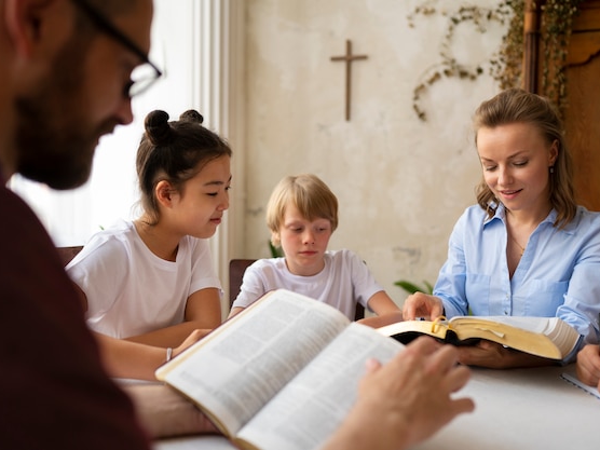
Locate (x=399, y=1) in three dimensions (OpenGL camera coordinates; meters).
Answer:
(0.66, 1.49, -4.38)

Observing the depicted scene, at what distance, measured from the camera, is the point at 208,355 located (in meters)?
1.11

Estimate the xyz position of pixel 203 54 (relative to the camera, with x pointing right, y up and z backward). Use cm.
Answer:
(-63, 112, -432)

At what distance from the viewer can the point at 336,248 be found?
4552 mm

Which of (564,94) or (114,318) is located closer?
(114,318)

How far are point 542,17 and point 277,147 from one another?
1937mm

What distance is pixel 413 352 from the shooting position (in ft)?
3.06

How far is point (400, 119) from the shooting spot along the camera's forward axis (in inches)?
173

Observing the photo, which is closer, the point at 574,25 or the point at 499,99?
the point at 499,99

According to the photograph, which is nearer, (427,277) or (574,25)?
(574,25)

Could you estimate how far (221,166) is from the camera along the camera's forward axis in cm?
209

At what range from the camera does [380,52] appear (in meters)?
4.44

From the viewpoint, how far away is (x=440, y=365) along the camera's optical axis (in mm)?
930

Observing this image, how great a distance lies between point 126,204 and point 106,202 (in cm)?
12

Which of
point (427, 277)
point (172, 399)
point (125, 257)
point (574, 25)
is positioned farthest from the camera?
point (427, 277)

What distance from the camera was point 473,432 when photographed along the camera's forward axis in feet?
3.75

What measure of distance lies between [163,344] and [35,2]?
1246mm

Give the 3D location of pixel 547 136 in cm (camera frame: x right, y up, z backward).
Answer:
(77, 28, -205)

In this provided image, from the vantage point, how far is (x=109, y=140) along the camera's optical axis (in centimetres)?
404

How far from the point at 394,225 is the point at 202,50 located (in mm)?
1724

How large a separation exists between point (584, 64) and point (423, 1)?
3.88 ft

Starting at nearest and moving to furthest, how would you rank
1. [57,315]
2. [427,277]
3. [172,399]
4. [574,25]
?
1. [57,315]
2. [172,399]
3. [574,25]
4. [427,277]

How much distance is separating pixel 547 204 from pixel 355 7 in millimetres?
2793
